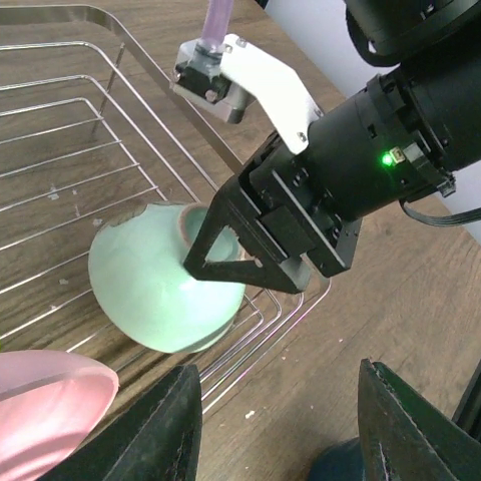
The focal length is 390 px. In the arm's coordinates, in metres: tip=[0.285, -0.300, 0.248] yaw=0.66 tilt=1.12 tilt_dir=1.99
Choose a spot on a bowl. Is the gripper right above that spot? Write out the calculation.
Bowl: at (148, 291)
Going straight down, the gripper lands at: (127, 475)
Offset right in the image: about -0.020 m (measured in the arm's xy plane; from this camera angle, the point appears right of the landing spot)
Offset up in the image: about 0.093 m
Image right, in the arm's axes = (cos(yaw), sin(yaw)) = (cos(0.66), sin(0.66)) = (0.790, 0.613)
Image up, in the arm's axes = (-sin(yaw), cos(yaw)) = (-0.613, 0.790)
Move = offset right * image right + offset up * image up = -0.020 * (0.790, 0.613) + 0.093 * (-0.613, 0.790) = (-0.073, 0.061) m
Target = tip + move = (0.285, -0.300) + (-0.073, 0.061) = (0.212, -0.239) m
Distance to move = sqrt((-0.073)^2 + 0.061^2) = 0.095 m
Lined up (within 0.02 m)? 0.095 >= 0.02, so no
